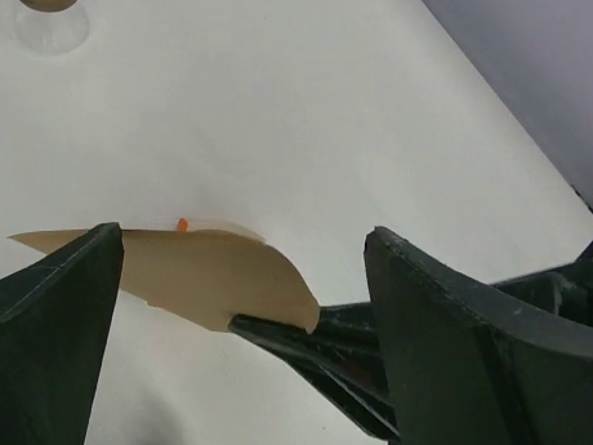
The range from the camera to the tan paper coffee filter located at (206, 290) is 19.7 centimeters.
Compared with the fingertips, the tan paper coffee filter located at (206, 290) sits off to the side by 1.3 centimeters left.
